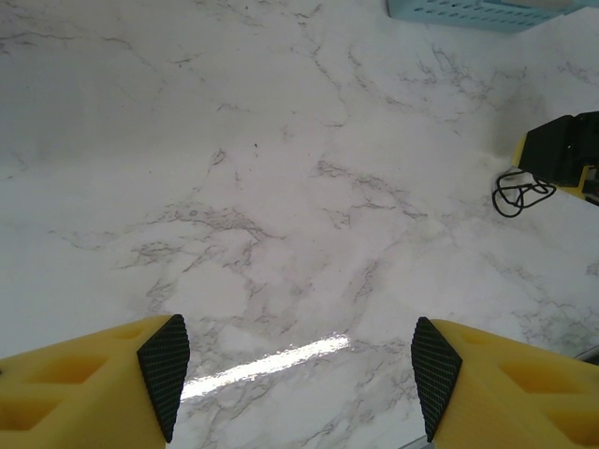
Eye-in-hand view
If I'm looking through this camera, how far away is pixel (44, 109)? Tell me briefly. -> By my estimate, pixel (44, 109) is 8.6in from the camera.
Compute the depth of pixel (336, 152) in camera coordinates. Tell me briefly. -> Looking through the camera, pixel (336, 152) is about 12.1in away.
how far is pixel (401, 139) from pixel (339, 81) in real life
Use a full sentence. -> The vector from pixel (339, 81) to pixel (401, 139) has a length of 3.1in.
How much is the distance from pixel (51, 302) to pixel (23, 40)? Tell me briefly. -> The distance of pixel (51, 302) from pixel (23, 40) is about 6.2in.
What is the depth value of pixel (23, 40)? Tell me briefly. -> Pixel (23, 40) has a depth from the camera of 8.5in.
